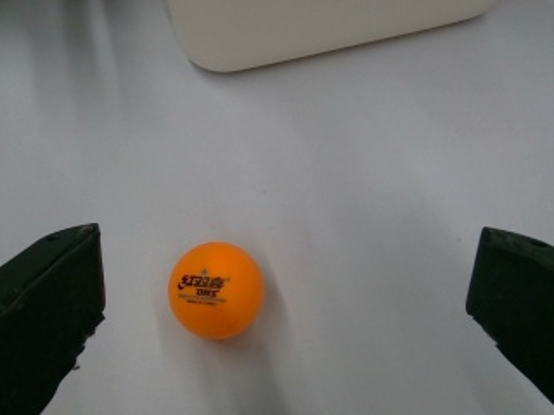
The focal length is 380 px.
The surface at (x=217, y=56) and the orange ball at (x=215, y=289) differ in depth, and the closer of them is the orange ball at (x=215, y=289).
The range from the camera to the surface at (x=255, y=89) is 25cm.
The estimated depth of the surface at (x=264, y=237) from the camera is 19cm.
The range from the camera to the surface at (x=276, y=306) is 18cm.
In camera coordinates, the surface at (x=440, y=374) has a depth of 17cm.
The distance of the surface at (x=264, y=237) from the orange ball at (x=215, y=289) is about 6cm.
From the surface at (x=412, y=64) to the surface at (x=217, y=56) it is 14cm.
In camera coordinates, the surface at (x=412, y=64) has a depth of 27cm.
